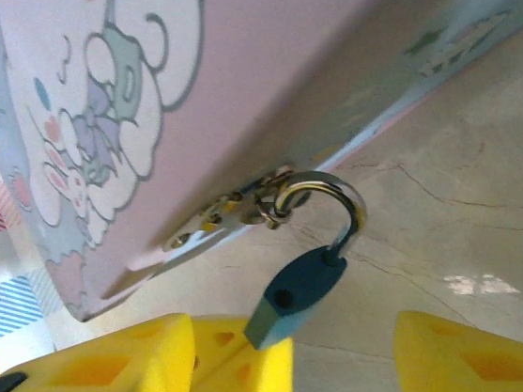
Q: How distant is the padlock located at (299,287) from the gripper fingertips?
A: 1.2 cm
